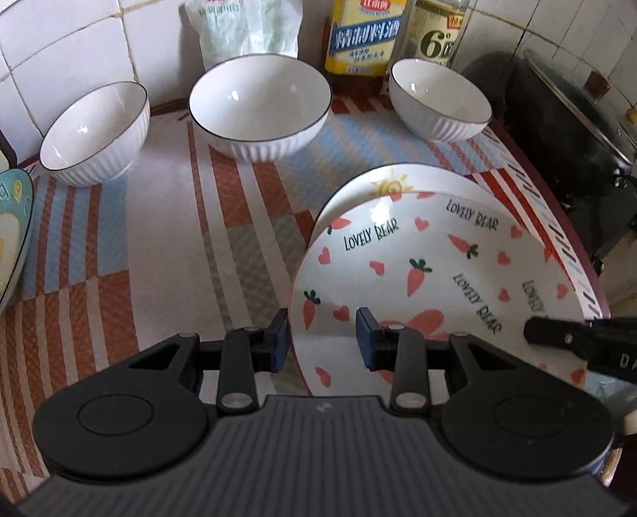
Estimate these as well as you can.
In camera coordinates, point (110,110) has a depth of 0.218 m.
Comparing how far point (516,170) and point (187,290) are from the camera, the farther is point (516,170).
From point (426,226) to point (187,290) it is 0.174 m.
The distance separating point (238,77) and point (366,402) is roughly 0.273 m.
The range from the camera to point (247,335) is 0.098 m.
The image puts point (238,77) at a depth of 0.234 m.
